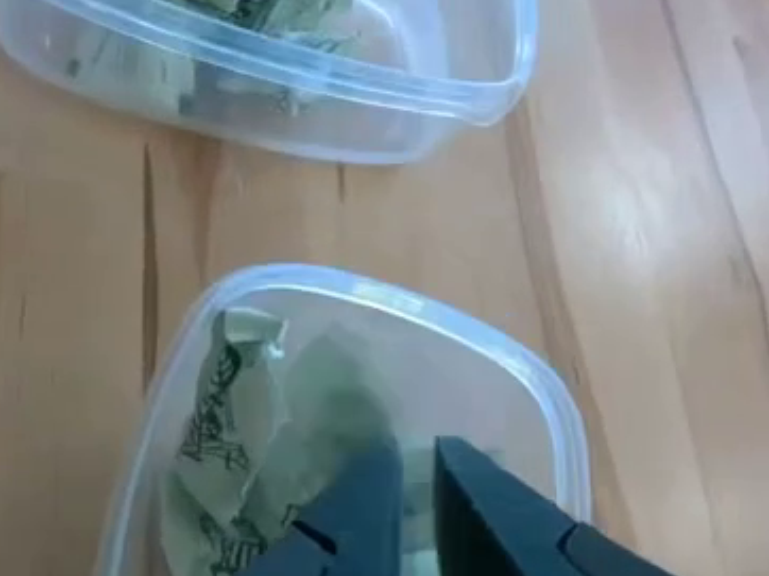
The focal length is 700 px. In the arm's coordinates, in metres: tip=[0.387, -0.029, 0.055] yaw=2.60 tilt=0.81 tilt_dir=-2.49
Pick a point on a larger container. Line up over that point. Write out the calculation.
Larger container: at (408, 20)
Where the gripper would land: (311, 527)
Offset right in the image: about 0.024 m
Offset up in the image: about 0.162 m
Image right, in the arm's axes = (cos(yaw), sin(yaw)) = (cos(2.60), sin(2.60)) = (-0.857, 0.516)
Image up, in the arm's axes = (-sin(yaw), cos(yaw)) = (-0.516, -0.857)
Move = offset right * image right + offset up * image up = 0.024 * (-0.857, 0.516) + 0.162 * (-0.516, -0.857) = (-0.104, -0.126) m
Target = tip + move = (0.387, -0.029) + (-0.104, -0.126) = (0.283, -0.155) m
Distance to move = sqrt((-0.104)^2 + (-0.126)^2) = 0.163 m
Lined up before the move (within 0.02 m)? 0.163 >= 0.02, so no
